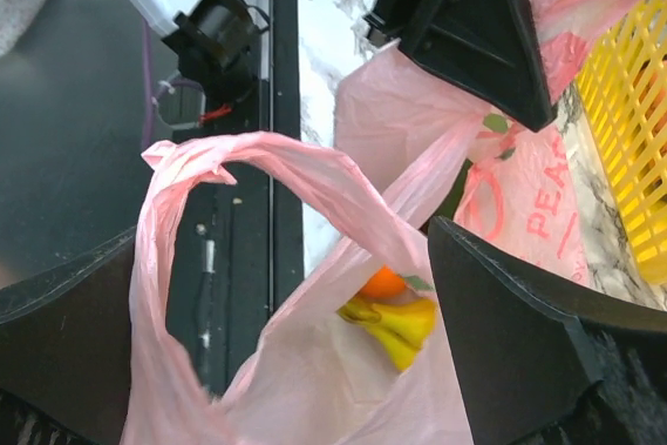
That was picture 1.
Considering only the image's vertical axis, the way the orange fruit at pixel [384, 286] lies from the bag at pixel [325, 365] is up.
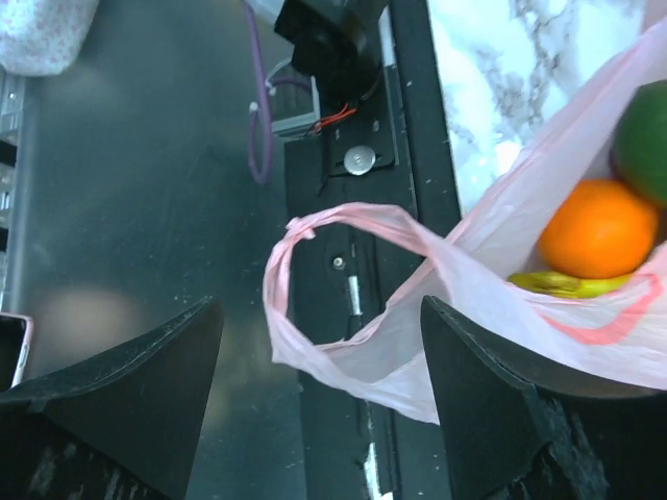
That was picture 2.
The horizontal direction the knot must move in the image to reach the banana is right.
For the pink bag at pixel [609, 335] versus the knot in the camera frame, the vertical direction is down.
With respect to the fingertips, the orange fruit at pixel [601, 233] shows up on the right side of the frame.
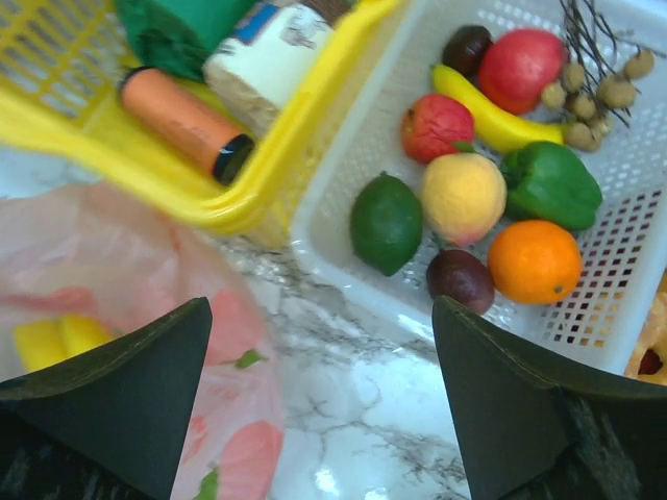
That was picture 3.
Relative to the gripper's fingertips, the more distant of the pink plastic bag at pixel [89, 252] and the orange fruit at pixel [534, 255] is the orange fruit.
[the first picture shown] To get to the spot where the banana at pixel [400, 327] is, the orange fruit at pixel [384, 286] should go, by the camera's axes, 1.1 centimetres right, 3.1 centimetres down and 1.2 centimetres back.
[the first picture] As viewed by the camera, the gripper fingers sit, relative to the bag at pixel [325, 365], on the left.
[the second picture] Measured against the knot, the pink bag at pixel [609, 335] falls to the right in the image.
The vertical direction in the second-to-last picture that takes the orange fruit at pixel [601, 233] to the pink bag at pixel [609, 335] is down.
